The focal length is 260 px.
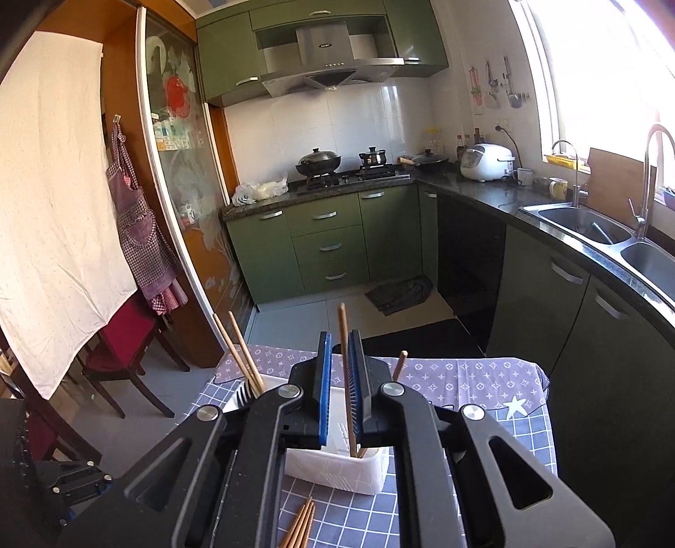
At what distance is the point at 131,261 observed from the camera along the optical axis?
956 mm

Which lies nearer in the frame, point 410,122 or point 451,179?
point 451,179

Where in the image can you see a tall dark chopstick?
[343, 321]

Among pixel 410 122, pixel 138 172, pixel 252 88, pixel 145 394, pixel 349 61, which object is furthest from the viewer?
pixel 410 122

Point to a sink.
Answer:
(591,223)

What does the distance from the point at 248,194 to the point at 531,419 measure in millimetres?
1895

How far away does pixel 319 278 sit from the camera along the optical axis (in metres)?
1.841

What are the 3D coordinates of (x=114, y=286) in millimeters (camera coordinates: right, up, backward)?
(-982, -34, -846)

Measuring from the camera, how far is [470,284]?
3.831 feet

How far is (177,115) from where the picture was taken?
1.032m

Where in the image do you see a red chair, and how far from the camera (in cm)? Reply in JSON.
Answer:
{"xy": [122, 337], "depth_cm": 94.4}

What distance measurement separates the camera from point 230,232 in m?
1.601

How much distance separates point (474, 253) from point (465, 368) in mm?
841

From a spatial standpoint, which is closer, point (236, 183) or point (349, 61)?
point (349, 61)

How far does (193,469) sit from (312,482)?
29.1cm

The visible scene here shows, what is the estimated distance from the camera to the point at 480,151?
3.698 ft

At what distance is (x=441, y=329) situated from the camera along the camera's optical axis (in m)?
1.416

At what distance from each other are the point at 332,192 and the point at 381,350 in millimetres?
984

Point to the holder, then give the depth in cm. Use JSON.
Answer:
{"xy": [338, 474], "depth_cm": 18.3}

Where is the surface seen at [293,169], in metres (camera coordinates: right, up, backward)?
(-0.330, 0.869, -1.935)

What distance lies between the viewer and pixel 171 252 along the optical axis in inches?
41.52
